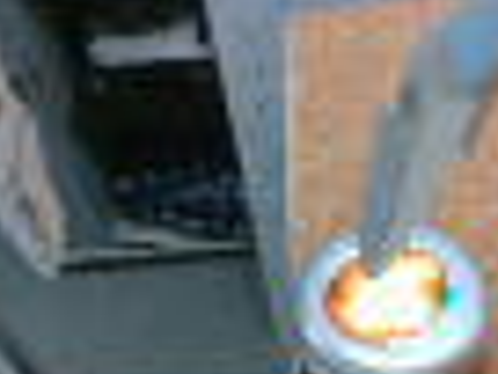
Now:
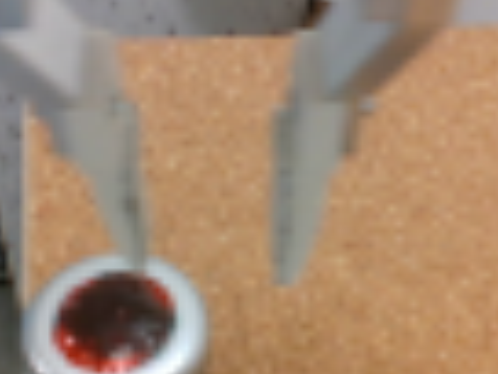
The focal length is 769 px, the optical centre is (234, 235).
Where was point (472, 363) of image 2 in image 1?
out of view
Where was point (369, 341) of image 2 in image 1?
out of view
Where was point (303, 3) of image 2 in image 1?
out of view
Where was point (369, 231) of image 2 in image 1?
out of view
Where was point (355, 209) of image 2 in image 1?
out of view
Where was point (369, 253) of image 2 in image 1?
out of view
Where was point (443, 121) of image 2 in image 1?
out of view
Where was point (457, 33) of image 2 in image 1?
out of view
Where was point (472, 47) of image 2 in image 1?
out of view
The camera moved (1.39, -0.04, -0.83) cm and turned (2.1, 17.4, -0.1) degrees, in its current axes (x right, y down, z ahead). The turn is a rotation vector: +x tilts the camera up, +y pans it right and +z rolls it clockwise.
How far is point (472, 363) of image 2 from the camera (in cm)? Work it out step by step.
In image 1: out of view, so can't triangulate
Depth by eye ≈ 31.7 cm
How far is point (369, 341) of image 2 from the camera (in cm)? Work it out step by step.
In image 1: out of view, so can't triangulate
Depth by eye ≈ 32.1 cm
